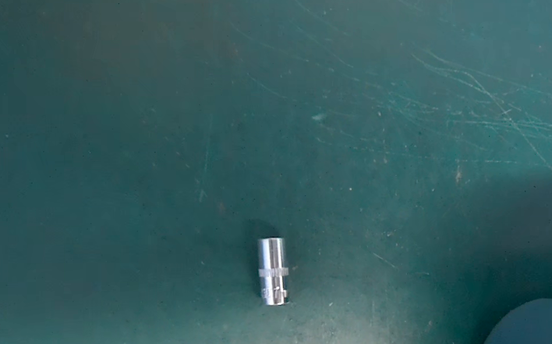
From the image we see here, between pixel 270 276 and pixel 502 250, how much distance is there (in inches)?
4.45

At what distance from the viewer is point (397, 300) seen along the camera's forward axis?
166mm

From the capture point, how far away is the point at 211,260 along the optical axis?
0.165m

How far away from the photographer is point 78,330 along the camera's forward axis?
6.33 inches

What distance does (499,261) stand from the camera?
0.170 meters

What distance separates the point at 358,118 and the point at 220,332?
0.102 metres

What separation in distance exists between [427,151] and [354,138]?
3.5cm

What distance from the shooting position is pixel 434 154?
0.570 ft

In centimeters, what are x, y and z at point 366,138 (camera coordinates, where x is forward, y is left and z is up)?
(17.3, -4.0, 1.4)

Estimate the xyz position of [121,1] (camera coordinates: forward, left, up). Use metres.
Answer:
(0.174, 0.052, 0.055)

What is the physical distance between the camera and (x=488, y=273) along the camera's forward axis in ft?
0.555

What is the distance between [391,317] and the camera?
16.5 centimetres

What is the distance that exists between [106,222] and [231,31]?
0.083 metres

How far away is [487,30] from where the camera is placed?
182 mm

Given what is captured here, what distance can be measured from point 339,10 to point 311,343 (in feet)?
0.438

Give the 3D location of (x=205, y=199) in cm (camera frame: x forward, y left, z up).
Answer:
(16.7, 2.6, -1.1)

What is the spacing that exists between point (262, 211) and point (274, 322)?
44 mm

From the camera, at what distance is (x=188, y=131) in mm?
170
